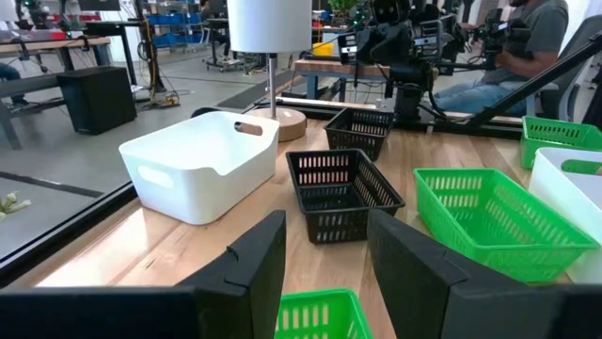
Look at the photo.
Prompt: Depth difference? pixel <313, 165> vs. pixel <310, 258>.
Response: 12.5 centimeters

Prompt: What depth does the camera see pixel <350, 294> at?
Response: 20.7 centimeters

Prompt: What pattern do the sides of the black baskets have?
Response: Rows of open slots

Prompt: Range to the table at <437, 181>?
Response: 39.0 centimeters

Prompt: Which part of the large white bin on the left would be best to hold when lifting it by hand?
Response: Handles

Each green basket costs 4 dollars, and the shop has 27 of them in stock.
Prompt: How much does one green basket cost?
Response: One green basket costs 4 dollars.

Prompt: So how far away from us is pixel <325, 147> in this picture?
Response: 58.6 centimeters

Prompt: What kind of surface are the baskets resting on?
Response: They are resting on a light wooden tabletop.

